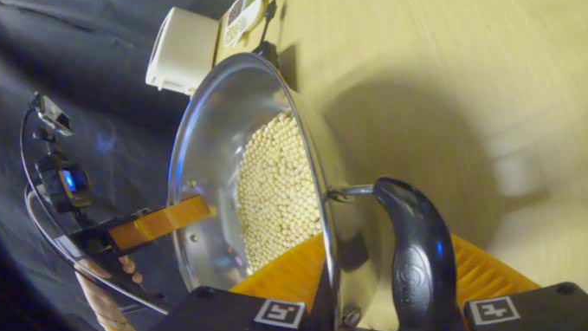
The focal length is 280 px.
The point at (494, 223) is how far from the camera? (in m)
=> About 0.134 m from the camera.
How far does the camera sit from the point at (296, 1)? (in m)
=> Somewhere near 0.291 m.
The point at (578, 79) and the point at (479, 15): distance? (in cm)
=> Estimated: 8.6 cm.
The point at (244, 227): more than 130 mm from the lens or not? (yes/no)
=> yes
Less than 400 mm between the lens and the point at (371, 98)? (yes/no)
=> yes
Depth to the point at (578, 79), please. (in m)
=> 0.084 m, roughly.
